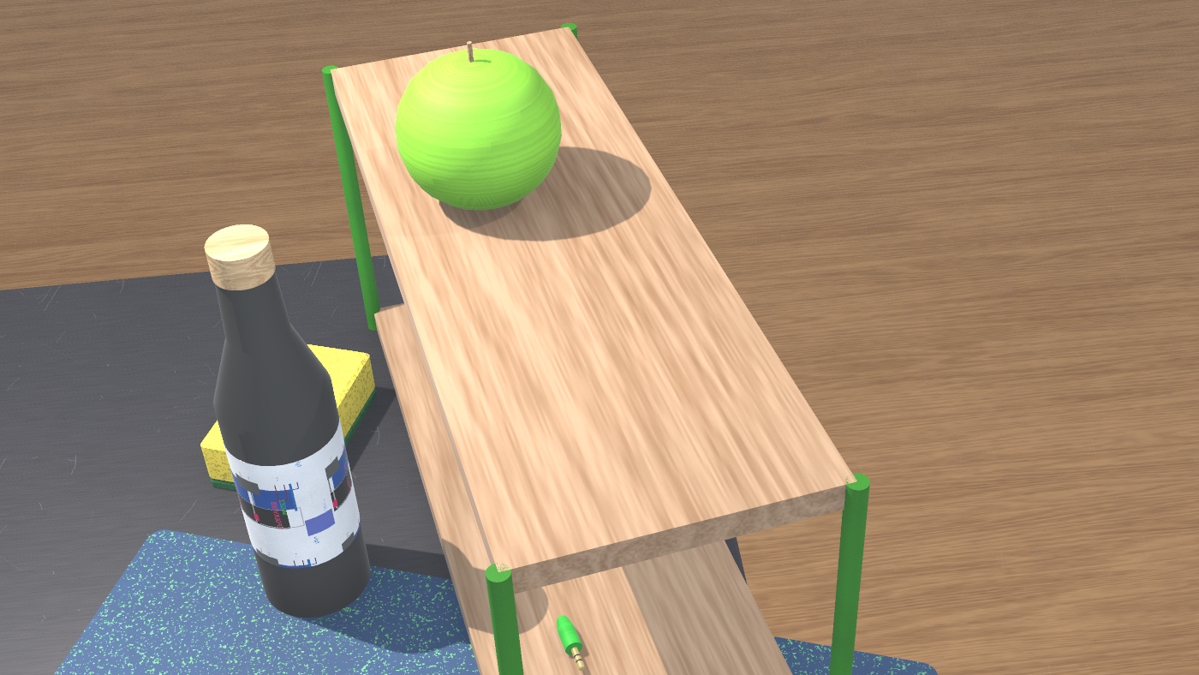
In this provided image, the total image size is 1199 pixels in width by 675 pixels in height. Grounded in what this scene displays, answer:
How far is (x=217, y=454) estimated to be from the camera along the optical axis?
0.881m

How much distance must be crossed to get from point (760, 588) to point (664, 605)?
4.135 ft

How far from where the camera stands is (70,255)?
2.729 meters

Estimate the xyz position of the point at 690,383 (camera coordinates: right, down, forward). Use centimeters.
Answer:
(4.0, 2.0, 65.3)

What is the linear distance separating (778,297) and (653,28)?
40.49 inches

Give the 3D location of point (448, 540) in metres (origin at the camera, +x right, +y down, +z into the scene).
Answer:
(-0.085, 0.115, 0.837)

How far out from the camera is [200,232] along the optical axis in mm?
2769

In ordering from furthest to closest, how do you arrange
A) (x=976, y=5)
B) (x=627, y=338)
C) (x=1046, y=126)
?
(x=976, y=5) > (x=1046, y=126) > (x=627, y=338)

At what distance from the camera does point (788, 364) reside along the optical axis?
2.393m

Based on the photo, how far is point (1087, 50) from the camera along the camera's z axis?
10.368ft

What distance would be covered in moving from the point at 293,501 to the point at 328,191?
2162 millimetres

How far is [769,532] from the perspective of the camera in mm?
2105

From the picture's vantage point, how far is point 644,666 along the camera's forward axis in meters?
0.762

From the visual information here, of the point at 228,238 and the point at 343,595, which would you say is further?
the point at 343,595

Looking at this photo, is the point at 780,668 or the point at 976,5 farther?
the point at 976,5

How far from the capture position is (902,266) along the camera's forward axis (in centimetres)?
258.5

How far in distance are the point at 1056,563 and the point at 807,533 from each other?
34.1cm

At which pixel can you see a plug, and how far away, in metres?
[569, 640], 0.766 metres
